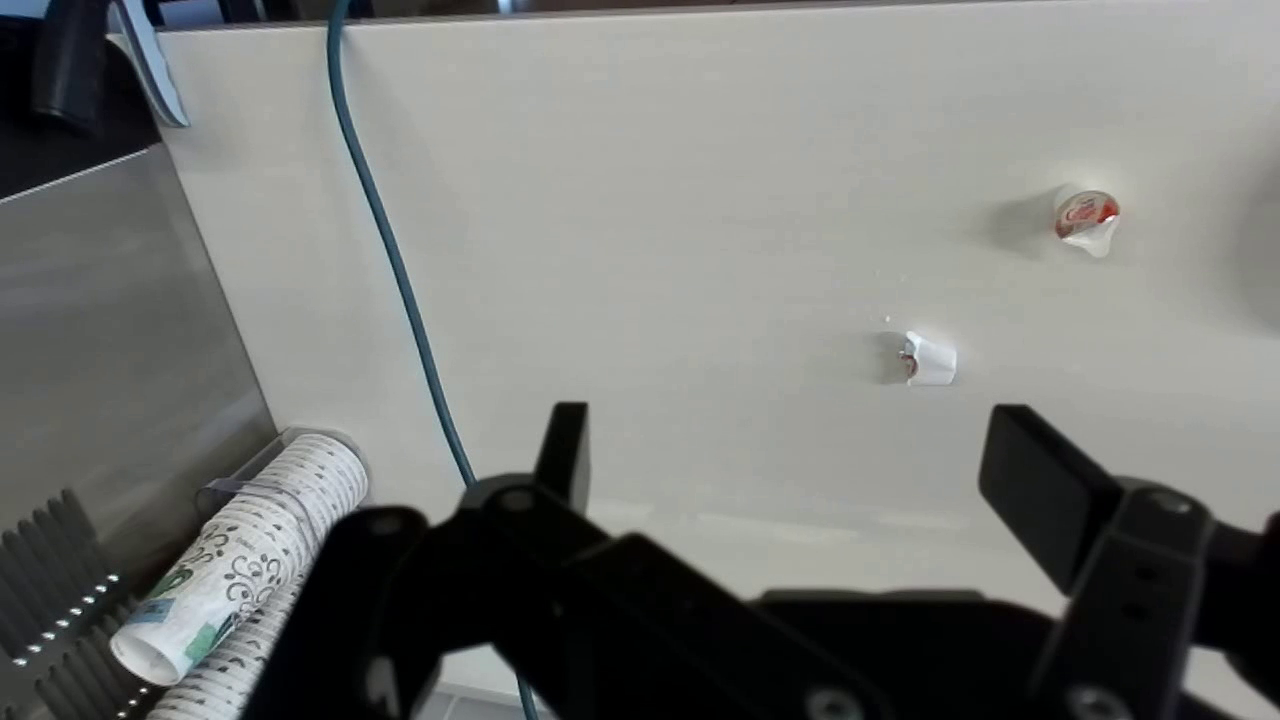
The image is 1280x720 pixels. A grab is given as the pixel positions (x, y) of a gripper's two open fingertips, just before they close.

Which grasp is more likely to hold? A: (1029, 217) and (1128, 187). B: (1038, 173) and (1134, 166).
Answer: A

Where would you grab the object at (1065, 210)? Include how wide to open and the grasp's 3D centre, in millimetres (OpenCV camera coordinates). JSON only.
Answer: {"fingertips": [[1041, 241], [1131, 190]], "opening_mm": 56, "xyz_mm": [278, -92, 464]}

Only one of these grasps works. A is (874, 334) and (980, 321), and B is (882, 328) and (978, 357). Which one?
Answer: B

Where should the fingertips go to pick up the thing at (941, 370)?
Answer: [[885, 357], [968, 347]]

